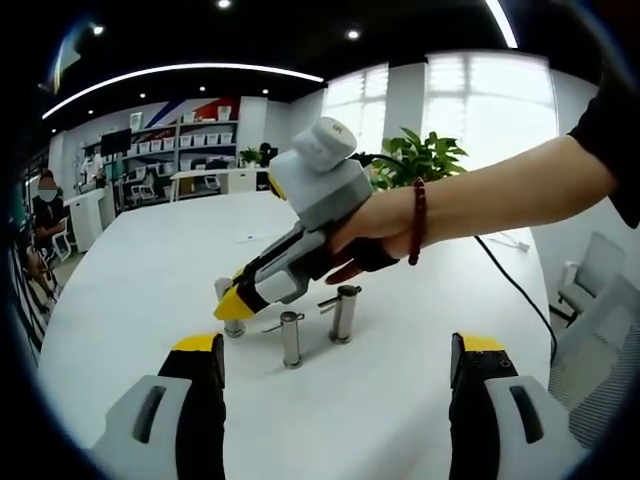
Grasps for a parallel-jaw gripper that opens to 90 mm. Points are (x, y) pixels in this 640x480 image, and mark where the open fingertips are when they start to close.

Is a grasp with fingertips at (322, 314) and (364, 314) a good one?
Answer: Yes

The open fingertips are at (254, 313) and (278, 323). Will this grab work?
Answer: No

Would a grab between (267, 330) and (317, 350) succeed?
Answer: Yes

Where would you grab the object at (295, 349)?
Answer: [[270, 340], [315, 339]]

